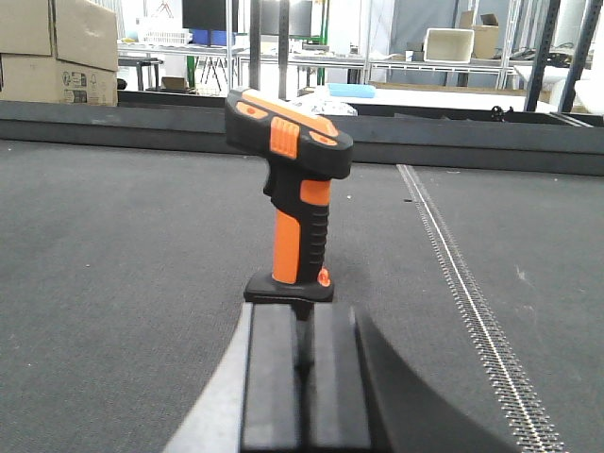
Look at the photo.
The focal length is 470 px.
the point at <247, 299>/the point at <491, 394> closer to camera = The point at <491, 394>.
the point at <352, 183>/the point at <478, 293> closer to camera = The point at <478, 293>.
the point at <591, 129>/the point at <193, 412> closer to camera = The point at <193, 412>.
